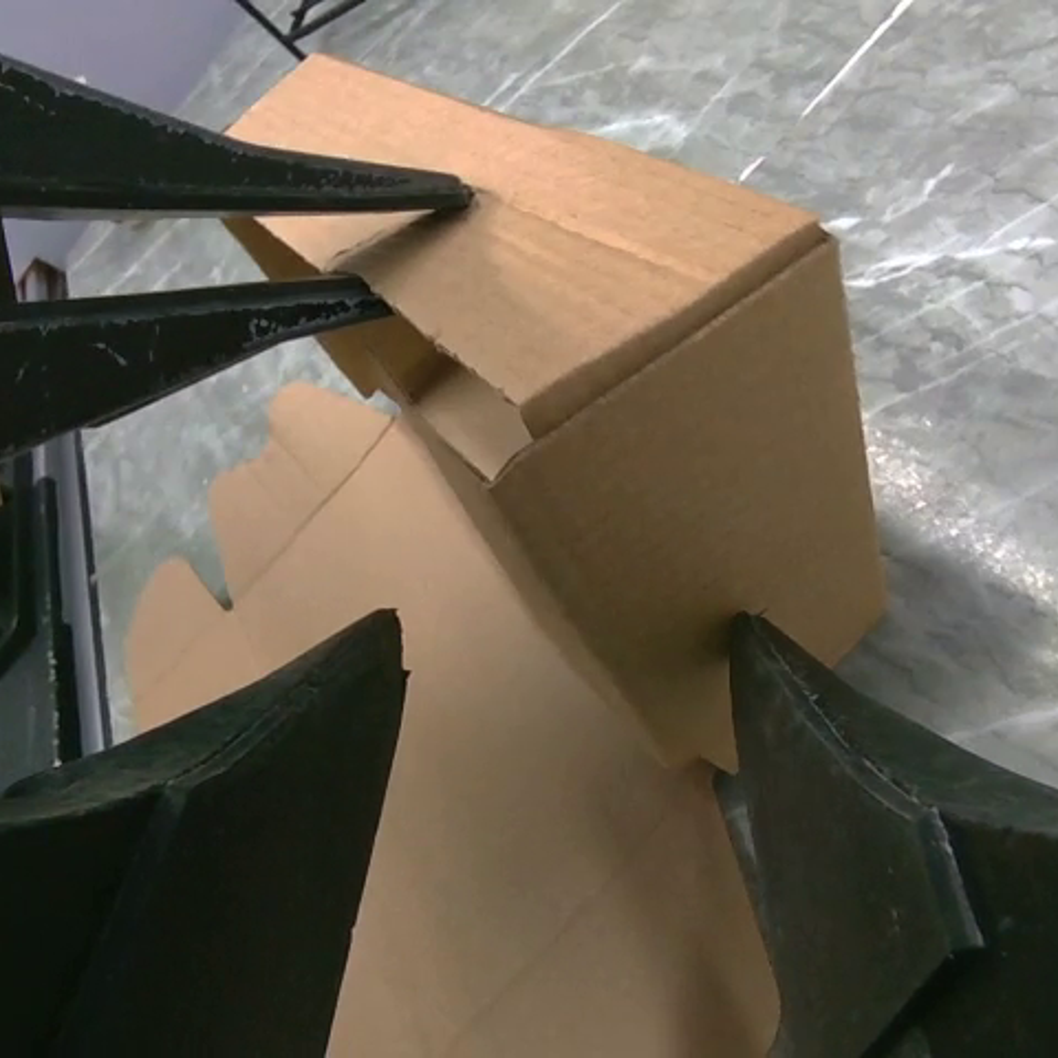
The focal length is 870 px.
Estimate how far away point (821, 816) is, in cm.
8.6
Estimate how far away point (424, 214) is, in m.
0.15
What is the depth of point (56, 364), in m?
0.11
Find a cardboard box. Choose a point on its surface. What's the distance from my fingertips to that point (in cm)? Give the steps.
Where the fingertips would meet: at (562, 632), depth ≈ 14.9 cm
Cardboard box: at (613, 353), depth ≈ 10.4 cm
Forward = object depth − fingertip depth = 10.4 − 14.9 = -4.5 cm
Right of the fingertips ≈ 0.8 cm
Down from the fingertips ≈ -3.9 cm
Total distance = √(forward² + right² + down²) = √((-4.5)² + 0.8² + (-3.9)²) = 6.0 cm
